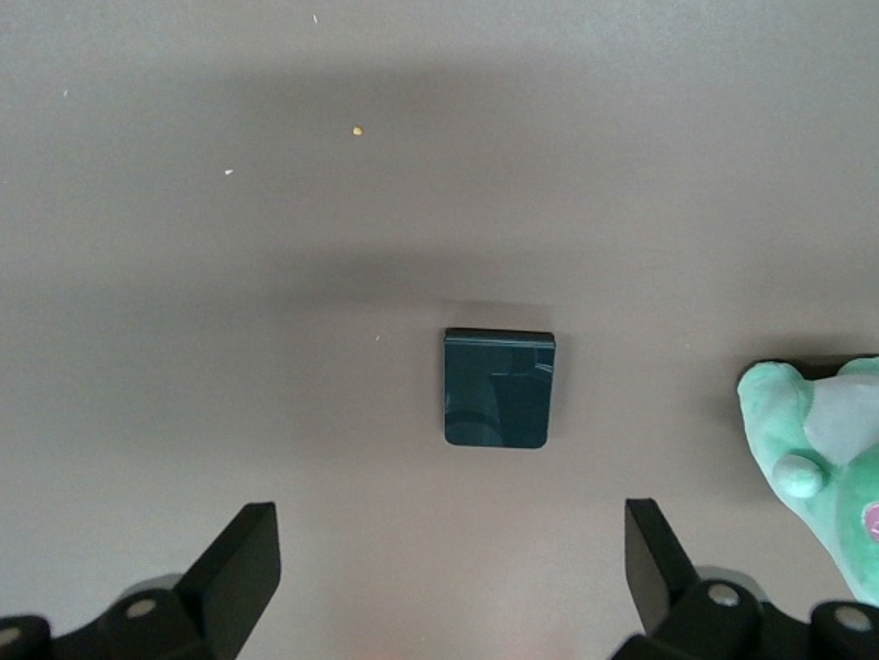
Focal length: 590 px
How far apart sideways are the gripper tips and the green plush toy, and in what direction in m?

Estimate: 0.19 m right.

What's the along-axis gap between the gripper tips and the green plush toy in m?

Close to 0.12 m.

